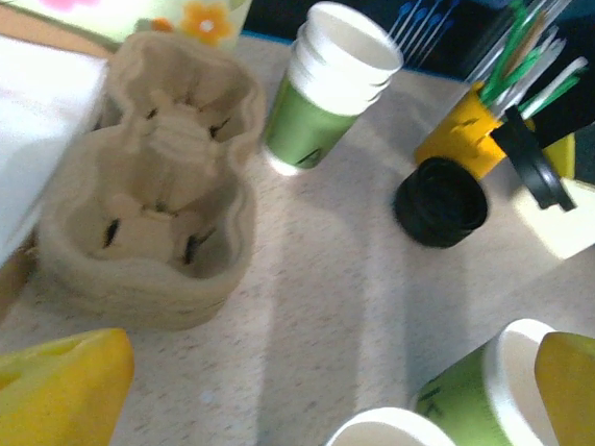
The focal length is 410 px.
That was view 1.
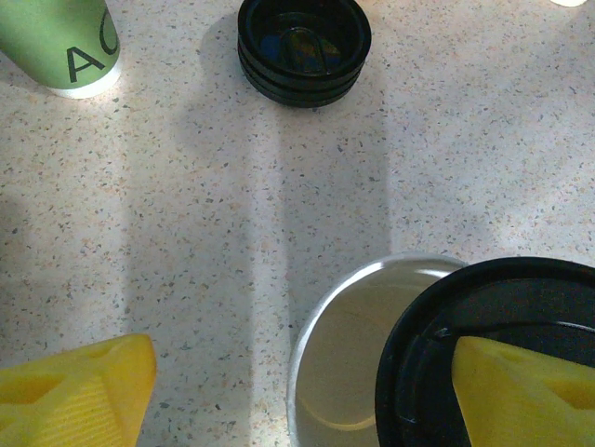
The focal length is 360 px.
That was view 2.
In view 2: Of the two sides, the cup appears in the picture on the left.
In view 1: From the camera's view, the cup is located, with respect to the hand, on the right.
